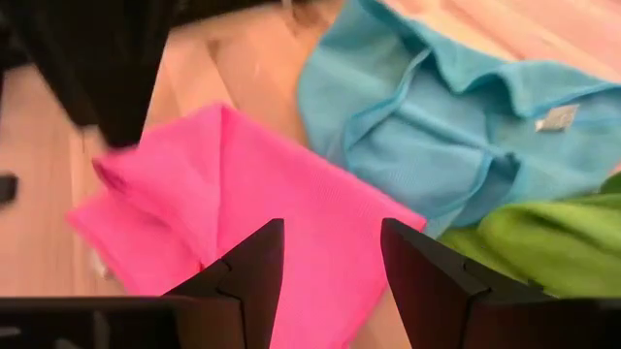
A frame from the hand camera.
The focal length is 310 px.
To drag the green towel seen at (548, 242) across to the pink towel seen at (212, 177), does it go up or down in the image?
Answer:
up
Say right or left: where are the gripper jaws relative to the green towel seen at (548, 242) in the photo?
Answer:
left
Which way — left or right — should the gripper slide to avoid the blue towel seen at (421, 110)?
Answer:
left
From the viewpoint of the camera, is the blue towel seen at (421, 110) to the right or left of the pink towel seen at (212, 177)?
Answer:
right
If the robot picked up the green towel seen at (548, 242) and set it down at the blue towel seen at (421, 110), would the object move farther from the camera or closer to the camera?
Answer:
farther
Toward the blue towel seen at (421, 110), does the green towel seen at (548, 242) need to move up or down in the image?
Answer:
up
